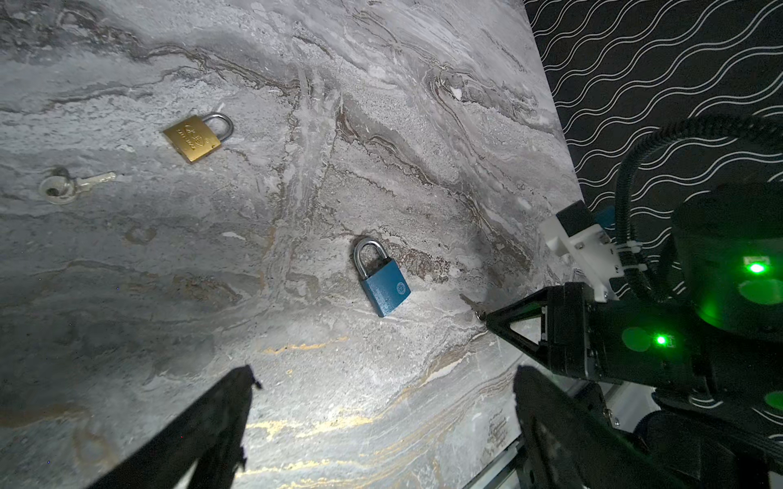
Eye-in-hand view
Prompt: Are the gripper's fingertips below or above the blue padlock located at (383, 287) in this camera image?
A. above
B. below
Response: B. below

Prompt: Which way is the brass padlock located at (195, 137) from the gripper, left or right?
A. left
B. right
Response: A. left

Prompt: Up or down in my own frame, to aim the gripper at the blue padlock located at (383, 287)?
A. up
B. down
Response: B. down

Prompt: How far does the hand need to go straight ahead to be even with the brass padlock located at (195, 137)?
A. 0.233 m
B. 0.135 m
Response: B. 0.135 m

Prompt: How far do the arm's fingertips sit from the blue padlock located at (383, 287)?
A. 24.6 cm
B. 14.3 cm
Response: B. 14.3 cm

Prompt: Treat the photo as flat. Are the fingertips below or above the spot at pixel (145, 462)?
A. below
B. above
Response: B. above

